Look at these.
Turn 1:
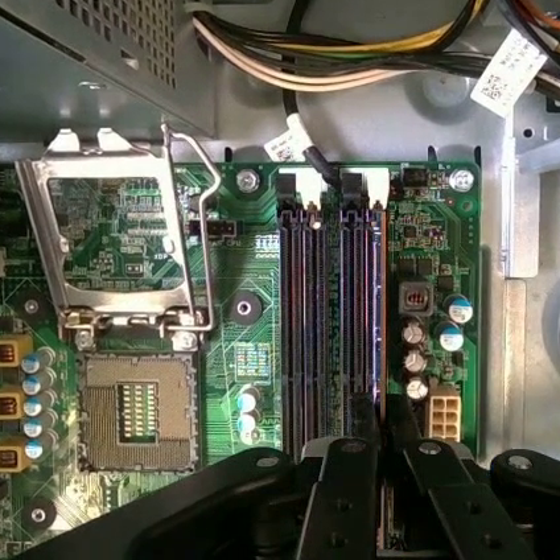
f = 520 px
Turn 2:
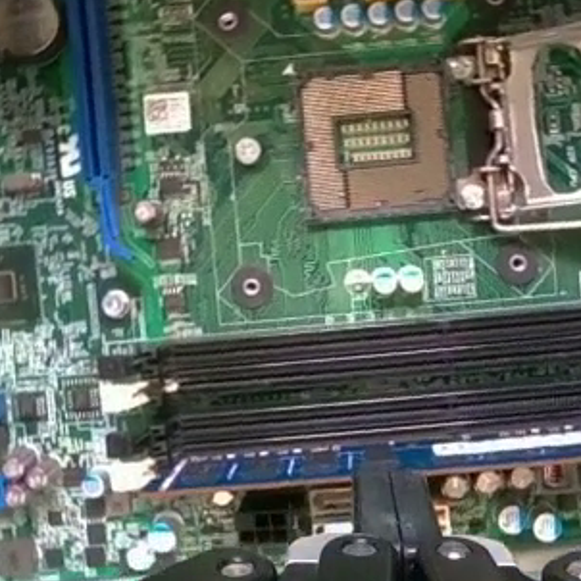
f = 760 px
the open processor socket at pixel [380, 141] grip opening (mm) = 38
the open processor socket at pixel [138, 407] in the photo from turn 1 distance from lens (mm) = 181
